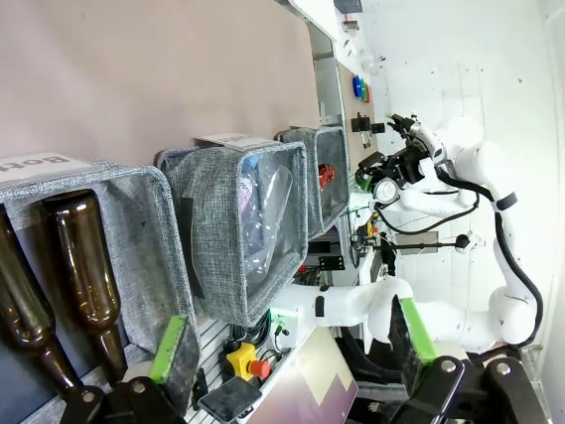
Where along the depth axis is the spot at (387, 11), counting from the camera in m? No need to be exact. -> Measured from the camera, the spot at (387, 11) is 3.0 m away.
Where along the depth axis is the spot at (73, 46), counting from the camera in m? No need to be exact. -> Measured from the camera, the spot at (73, 46) is 0.3 m away.
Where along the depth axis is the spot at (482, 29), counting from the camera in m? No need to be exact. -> Measured from the camera, the spot at (482, 29) is 2.7 m away.
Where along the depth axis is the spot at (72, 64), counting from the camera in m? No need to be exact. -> Measured from the camera, the spot at (72, 64) is 0.3 m away.
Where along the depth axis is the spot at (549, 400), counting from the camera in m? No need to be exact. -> Measured from the camera, the spot at (549, 400) is 3.0 m away.
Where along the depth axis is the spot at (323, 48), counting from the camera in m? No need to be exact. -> Measured from the camera, the spot at (323, 48) is 1.8 m away.
